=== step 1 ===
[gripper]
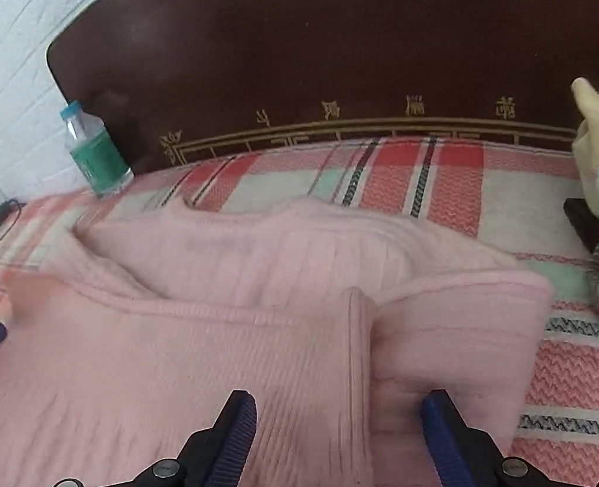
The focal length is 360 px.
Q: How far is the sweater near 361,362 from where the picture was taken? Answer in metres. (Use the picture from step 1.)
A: 0.128 metres
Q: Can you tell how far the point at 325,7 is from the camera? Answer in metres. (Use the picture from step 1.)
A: 0.255 metres
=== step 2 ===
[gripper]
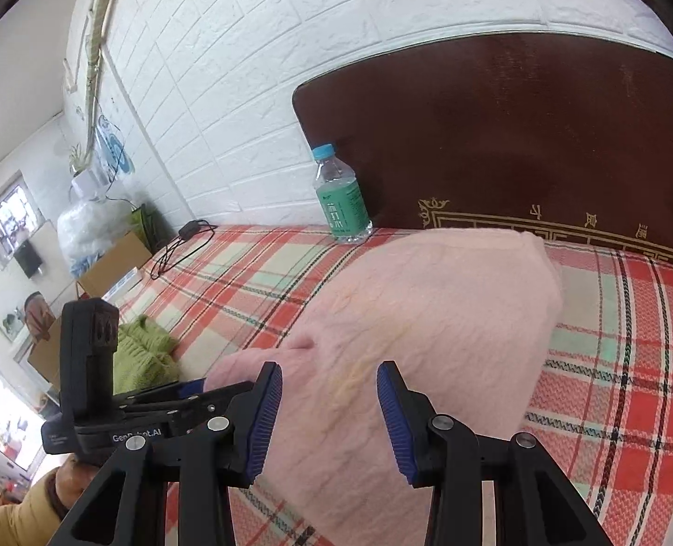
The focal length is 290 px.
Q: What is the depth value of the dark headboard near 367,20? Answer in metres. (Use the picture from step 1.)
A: 0.251 metres
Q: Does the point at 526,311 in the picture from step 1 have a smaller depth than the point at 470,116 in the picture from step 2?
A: yep
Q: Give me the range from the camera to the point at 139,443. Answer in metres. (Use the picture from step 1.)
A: 0.154 metres
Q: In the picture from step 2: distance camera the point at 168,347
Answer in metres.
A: 0.384 metres
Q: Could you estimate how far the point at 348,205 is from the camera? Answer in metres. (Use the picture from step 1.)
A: 0.257 metres
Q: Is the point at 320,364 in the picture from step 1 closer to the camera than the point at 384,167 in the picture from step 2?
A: yep
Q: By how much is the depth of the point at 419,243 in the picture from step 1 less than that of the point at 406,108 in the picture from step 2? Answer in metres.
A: 0.117 metres
